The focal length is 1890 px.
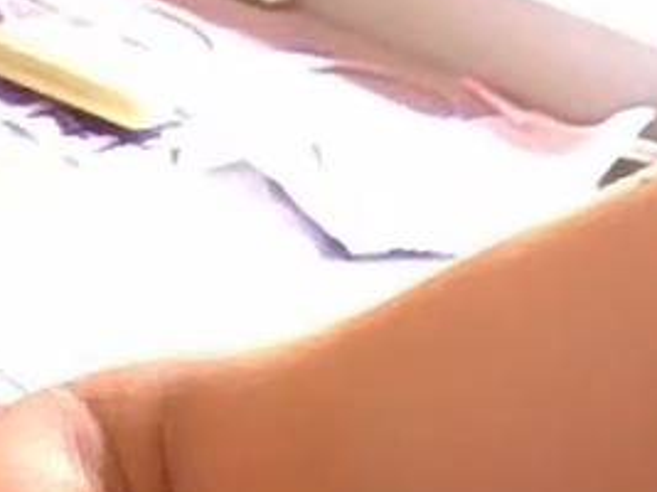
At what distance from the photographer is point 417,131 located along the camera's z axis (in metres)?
1.517

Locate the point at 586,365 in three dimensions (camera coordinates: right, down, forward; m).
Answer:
(0.041, 0.019, 0.302)

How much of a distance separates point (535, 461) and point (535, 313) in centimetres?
2.5

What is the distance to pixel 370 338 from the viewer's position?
329 mm

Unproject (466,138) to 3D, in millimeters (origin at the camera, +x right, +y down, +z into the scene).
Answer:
(109, -85, 1508)

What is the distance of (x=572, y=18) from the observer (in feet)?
5.529

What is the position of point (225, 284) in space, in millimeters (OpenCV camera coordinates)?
(-80, 30, 1463)

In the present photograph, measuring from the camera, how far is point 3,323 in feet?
4.571

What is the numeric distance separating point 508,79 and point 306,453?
1.362 m

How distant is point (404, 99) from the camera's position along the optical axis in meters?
1.563

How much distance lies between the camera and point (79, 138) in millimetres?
1414

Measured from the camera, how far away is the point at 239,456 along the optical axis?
0.344 metres

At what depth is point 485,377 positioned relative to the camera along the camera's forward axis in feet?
1.030

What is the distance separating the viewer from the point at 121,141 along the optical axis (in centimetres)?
142.4

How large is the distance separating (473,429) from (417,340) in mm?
18
